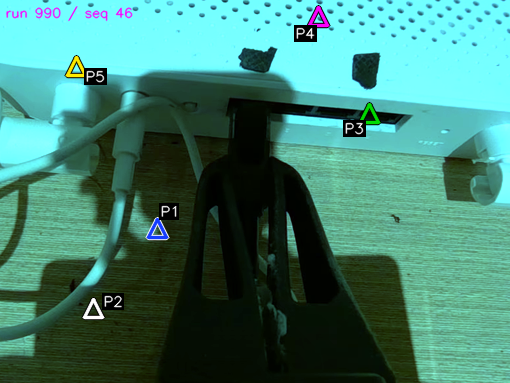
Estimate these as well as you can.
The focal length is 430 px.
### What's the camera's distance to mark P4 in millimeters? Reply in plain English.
Around 124 mm.

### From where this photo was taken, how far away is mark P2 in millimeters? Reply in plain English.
About 122 mm from the camera.

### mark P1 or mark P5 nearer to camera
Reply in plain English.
I'd say mark P5.

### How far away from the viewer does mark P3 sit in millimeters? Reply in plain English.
It's roughly 136 mm from the lens.

